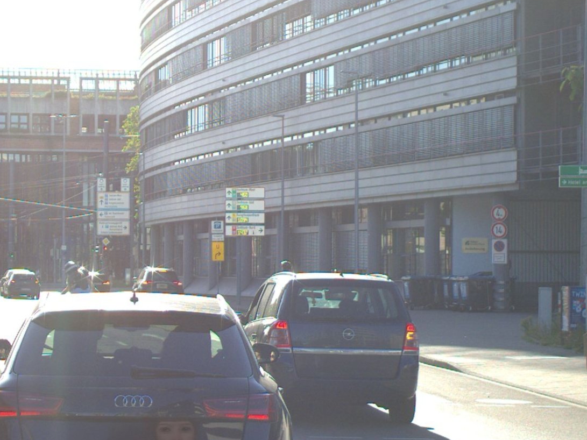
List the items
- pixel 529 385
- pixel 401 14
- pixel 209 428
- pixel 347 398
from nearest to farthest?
pixel 209 428
pixel 347 398
pixel 529 385
pixel 401 14

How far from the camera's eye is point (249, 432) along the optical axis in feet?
31.1

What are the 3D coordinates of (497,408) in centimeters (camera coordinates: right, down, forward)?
(281, 259, 2550)

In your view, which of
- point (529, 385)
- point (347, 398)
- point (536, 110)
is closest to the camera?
point (347, 398)

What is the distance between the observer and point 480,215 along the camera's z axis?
236 ft

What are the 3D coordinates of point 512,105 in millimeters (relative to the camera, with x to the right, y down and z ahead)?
(7755, -4051, 65700)

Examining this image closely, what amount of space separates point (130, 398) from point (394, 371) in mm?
9897

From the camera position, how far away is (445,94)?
71.2 m

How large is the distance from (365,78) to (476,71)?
37.3 ft

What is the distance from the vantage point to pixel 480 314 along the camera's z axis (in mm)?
66646

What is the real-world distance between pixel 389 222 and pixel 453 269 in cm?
647

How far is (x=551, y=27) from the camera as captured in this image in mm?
65005

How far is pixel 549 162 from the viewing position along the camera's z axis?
64632 mm

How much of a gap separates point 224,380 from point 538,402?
17869mm

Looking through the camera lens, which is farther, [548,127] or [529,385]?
[548,127]

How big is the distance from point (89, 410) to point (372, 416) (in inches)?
397

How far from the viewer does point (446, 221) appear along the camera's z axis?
72.4m

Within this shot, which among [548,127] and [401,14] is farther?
[401,14]

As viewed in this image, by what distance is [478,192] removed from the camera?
68.2 meters

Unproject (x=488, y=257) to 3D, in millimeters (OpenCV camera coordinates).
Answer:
(7594, 1457, 71889)

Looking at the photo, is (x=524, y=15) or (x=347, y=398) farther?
(x=524, y=15)

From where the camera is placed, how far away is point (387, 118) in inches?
3019

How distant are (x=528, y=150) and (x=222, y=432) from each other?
5607cm
